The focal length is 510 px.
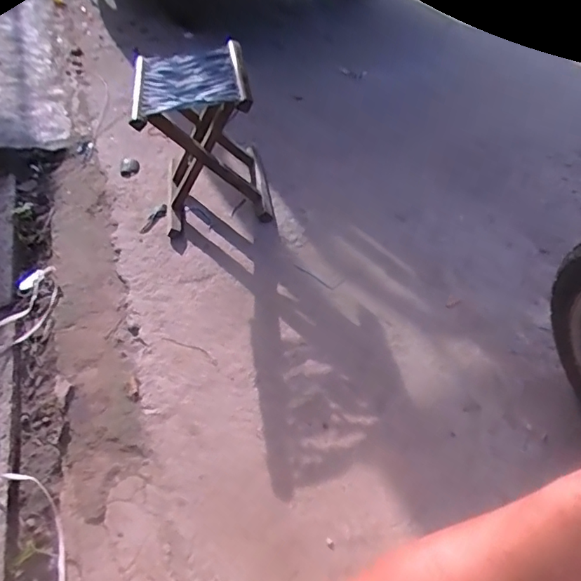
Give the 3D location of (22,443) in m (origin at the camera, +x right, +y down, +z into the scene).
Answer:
(-0.470, 0.268, 0.900)

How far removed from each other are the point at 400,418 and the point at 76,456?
0.54 m

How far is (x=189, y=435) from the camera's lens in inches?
33.53

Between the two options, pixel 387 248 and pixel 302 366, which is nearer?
pixel 302 366

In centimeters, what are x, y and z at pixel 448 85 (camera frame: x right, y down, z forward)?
(50.4, -65.2, 163.4)

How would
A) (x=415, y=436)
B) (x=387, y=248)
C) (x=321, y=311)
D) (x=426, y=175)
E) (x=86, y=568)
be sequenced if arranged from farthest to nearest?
1. (x=426, y=175)
2. (x=387, y=248)
3. (x=321, y=311)
4. (x=415, y=436)
5. (x=86, y=568)

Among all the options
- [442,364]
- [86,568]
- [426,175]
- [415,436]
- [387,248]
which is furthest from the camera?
[426,175]

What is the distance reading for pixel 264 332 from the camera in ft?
3.20

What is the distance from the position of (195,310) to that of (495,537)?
0.84 m

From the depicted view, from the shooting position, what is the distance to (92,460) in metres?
0.85

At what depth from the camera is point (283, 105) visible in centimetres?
157.6

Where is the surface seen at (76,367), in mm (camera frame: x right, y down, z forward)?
(-413, 148, 991)

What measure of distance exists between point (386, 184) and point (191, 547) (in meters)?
0.98

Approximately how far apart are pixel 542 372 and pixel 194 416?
608mm

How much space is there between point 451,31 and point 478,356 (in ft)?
4.78

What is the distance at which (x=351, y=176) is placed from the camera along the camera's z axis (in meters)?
1.39

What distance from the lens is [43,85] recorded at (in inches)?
70.02

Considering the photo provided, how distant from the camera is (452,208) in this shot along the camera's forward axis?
1.22m

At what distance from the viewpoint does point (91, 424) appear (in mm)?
904

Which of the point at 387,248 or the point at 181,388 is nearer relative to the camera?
the point at 181,388

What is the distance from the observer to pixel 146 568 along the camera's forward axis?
2.323 feet

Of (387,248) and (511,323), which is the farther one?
(387,248)

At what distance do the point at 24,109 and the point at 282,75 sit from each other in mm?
831
